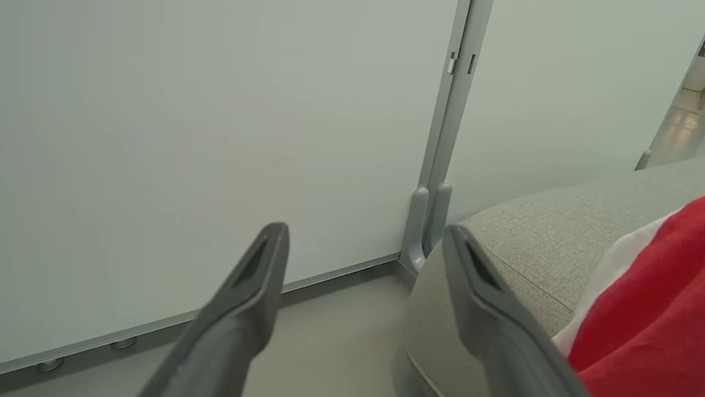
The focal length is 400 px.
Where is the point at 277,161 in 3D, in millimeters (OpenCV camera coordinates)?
(-112, -55, 598)

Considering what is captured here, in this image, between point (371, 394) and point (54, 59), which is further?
point (371, 394)

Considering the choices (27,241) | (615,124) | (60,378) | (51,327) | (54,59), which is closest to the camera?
(54,59)

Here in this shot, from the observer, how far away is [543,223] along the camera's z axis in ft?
1.606

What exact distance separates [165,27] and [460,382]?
54.1 centimetres

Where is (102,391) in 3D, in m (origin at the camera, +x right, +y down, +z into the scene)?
(-0.379, 0.293, 0.576)

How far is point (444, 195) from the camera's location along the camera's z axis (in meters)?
0.845

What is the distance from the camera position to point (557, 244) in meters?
0.450

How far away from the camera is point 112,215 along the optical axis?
50.5cm

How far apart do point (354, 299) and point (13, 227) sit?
1.897ft

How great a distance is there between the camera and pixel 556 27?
789 mm

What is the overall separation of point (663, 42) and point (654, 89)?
0.157m

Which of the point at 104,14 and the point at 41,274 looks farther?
the point at 41,274

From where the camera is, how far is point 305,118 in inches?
23.23

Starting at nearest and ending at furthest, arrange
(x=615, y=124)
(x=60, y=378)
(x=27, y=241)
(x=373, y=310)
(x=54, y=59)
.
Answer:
(x=54, y=59) → (x=27, y=241) → (x=60, y=378) → (x=373, y=310) → (x=615, y=124)

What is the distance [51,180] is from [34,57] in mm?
137

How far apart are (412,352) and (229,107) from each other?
1.391ft

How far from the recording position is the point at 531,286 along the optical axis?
41.8cm

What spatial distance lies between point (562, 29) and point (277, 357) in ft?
2.760

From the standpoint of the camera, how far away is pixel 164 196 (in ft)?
1.740

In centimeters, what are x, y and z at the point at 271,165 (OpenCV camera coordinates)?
(-12.0, -5.0, 59.6)

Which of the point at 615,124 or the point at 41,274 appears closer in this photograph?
the point at 41,274

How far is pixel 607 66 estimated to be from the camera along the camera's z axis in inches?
37.41
